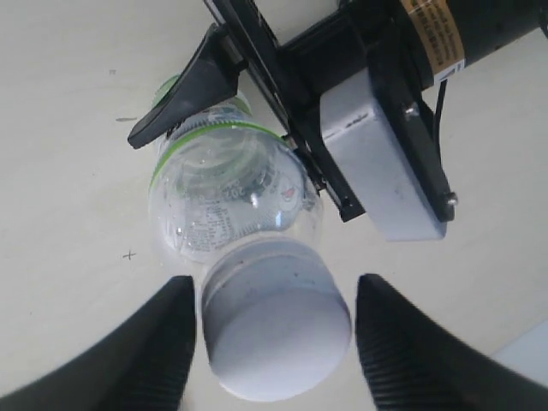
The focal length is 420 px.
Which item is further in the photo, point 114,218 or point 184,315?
point 114,218

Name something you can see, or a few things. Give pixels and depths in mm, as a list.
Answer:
- white bottle cap (278, 329): 111 mm

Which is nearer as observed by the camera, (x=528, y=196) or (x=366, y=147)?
(x=366, y=147)

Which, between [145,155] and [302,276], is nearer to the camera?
[302,276]

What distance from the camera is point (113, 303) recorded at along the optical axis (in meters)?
0.34

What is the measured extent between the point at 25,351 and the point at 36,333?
0.69 inches

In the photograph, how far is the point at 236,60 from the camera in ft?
0.68

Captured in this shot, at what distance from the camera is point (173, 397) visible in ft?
0.32

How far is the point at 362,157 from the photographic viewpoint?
0.15m

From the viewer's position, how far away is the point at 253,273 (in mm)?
111

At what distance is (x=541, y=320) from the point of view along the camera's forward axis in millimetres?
638

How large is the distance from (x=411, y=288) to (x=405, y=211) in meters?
0.36

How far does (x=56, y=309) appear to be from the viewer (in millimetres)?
327

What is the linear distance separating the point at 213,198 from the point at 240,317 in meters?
0.05

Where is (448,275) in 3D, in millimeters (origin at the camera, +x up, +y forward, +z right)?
(-104, 516, 213)

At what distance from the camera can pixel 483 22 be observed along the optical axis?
0.19 m

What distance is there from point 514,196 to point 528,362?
23.8cm

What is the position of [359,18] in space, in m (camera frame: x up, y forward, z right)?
(0.079, 0.196, 0.040)
